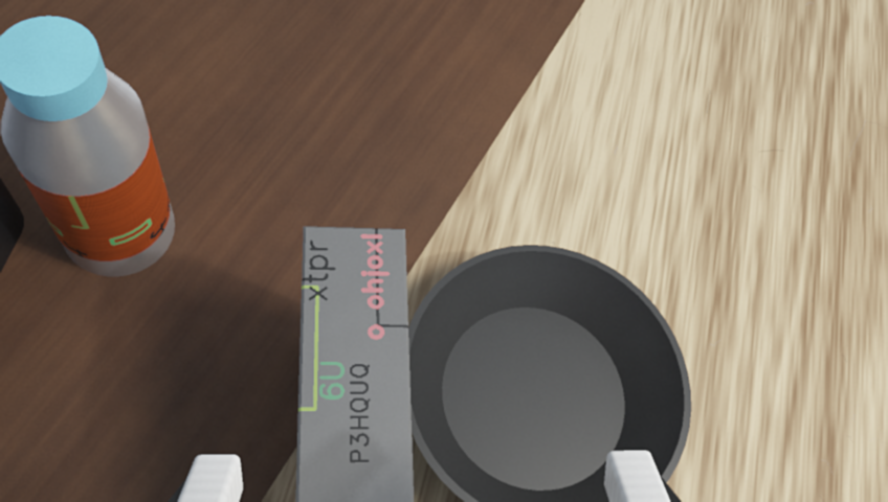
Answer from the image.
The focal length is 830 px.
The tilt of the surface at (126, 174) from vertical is 0°.
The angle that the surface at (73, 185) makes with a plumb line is 0°.
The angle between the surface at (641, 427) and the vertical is 38°.
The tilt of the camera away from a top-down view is 27°.
